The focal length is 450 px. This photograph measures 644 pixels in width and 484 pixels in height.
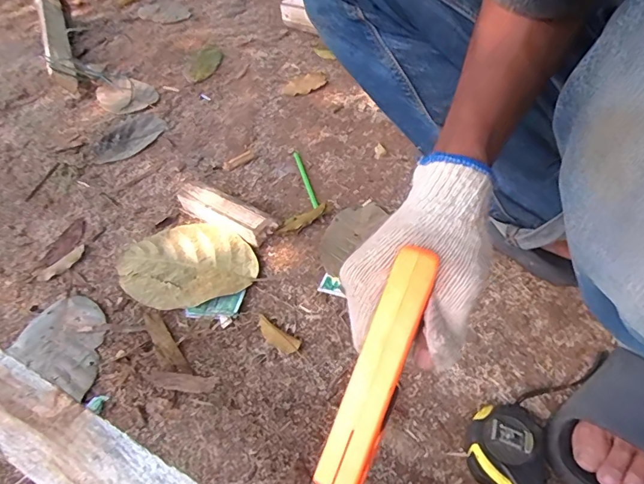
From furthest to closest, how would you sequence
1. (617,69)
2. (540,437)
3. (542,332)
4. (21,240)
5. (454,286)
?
(21,240) > (542,332) > (540,437) > (454,286) > (617,69)

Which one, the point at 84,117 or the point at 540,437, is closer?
the point at 540,437

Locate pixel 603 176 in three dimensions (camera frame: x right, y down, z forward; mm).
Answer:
(99, -23, 159)

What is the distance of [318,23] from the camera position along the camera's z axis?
44.7 cm

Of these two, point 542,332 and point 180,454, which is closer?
point 180,454

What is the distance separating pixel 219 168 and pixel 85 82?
43.0 centimetres

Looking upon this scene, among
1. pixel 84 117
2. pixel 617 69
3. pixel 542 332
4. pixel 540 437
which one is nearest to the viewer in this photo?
pixel 617 69

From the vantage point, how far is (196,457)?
1.490 ft

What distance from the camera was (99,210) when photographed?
715 millimetres

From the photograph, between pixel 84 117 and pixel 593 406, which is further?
pixel 84 117

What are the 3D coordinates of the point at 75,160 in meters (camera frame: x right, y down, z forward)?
(-0.441, -0.145, 0.803)

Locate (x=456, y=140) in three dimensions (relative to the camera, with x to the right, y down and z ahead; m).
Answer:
(0.089, -0.067, 0.298)

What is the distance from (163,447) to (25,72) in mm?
947

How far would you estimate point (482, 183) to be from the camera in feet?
0.928

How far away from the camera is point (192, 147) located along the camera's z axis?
2.721 feet

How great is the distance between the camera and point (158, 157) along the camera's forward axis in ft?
2.653

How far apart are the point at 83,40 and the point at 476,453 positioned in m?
1.229

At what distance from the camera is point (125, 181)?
2.511 ft

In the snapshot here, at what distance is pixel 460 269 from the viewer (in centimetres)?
25.6

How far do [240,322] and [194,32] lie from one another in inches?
36.24

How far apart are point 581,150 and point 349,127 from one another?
686mm

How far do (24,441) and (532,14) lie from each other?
0.468 metres

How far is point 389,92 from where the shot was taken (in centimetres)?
47.7
